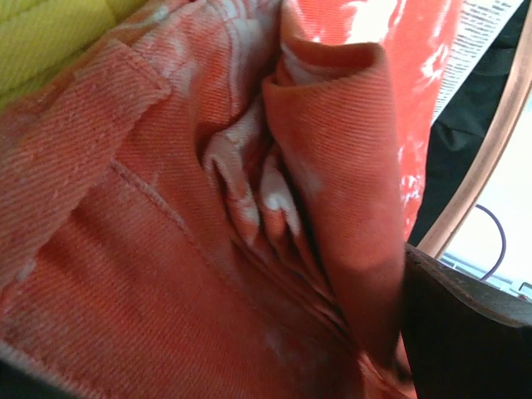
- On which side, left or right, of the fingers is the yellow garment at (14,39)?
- For the yellow garment at (14,39), it's left.
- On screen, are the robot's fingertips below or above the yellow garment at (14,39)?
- The robot's fingertips appear below the yellow garment at (14,39) in the shot.
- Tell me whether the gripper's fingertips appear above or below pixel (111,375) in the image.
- In the image, the gripper's fingertips are above pixel (111,375).
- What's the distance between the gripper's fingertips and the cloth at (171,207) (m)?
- It's 0.067 m.
